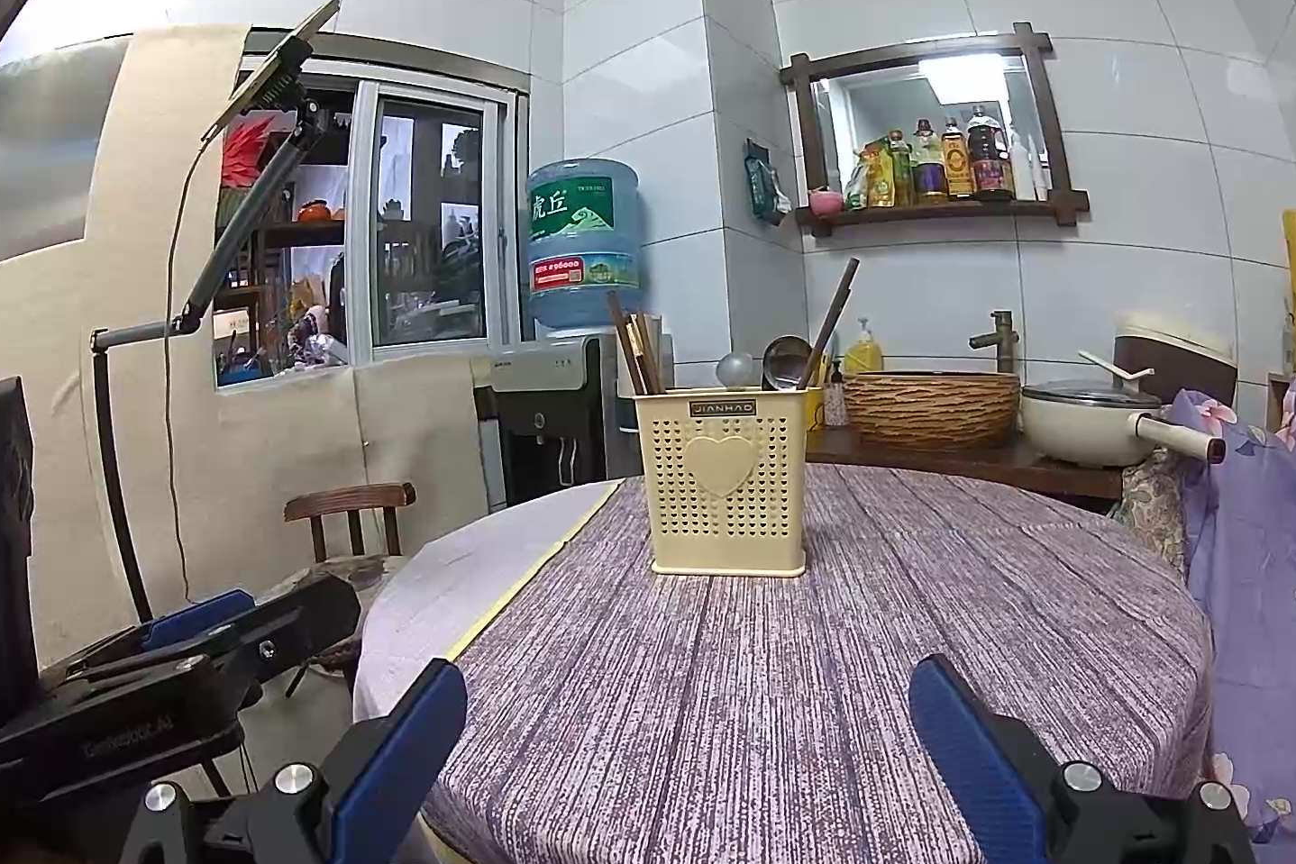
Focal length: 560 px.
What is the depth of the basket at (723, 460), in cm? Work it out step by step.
True span ≈ 12.9 cm
Edges: (646, 482), (803, 483)
Apparent span = √((803 − 646)² + (483 − 482)²) = 157 px
Distance = focal length × true span / apparent span = 560 × 12.9 / 157 = 46.0 cm
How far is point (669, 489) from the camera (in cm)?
45.9
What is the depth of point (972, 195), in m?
1.01
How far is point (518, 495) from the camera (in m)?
1.27
